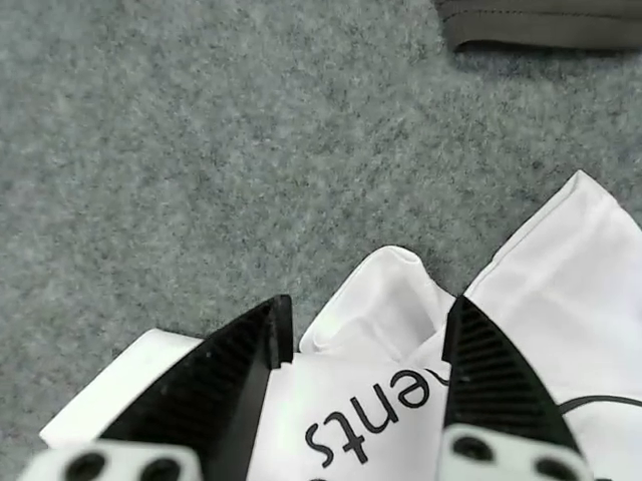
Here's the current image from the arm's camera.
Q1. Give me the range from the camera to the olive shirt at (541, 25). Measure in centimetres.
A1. 17.0 centimetres.

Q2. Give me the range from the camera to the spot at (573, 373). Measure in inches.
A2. 6.8 inches.

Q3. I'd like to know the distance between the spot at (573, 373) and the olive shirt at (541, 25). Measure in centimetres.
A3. 13.1 centimetres.

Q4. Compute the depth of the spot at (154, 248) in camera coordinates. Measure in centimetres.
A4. 17.5 centimetres.

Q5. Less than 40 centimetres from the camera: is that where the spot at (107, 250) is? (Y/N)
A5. Y.

